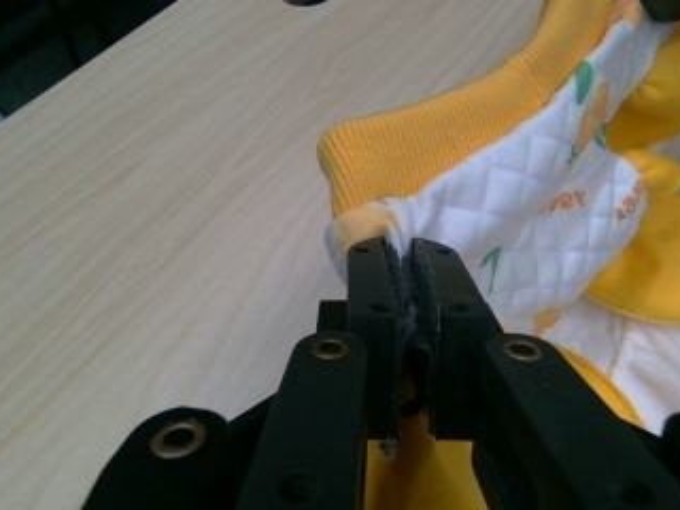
Q: depth check: the spot at (x=105, y=353) vs the spot at (x=292, y=66), which is farther
A: the spot at (x=292, y=66)
Q: I want to know how far the spot at (x=593, y=224) is from the camera. Answer in mm.
A: 147 mm
Q: How far from the camera would you say the spot at (x=268, y=183) is? Answer in mm.
A: 277 mm
Q: Which of the spot at (x=1, y=290) and the spot at (x=77, y=487) is at the greater distance from the camera?
A: the spot at (x=1, y=290)
Q: How far is the spot at (x=268, y=183) to the spot at (x=264, y=281)? Answer in mm.
A: 65 mm
Q: For this image, determine the depth of the spot at (x=264, y=281). Answer in mm.
A: 244 mm
